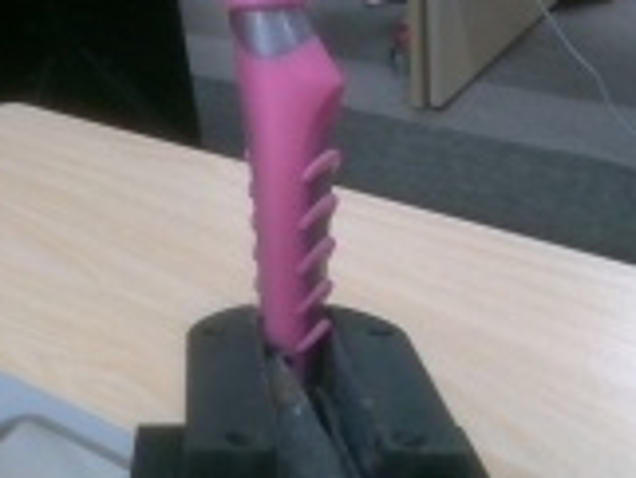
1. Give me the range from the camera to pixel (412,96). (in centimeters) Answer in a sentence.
Pixel (412,96) sits 180.7 centimeters from the camera.
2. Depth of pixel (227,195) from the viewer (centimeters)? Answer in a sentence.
Seen from the camera, pixel (227,195) lies at a depth of 45.0 centimeters.
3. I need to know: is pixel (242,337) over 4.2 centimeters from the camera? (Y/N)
Y.
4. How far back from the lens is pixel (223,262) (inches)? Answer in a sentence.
In camera coordinates, pixel (223,262) has a depth of 15.8 inches.
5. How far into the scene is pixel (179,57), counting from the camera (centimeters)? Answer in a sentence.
The camera sees pixel (179,57) at a depth of 128.0 centimeters.
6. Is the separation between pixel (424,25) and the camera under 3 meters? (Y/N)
Y.
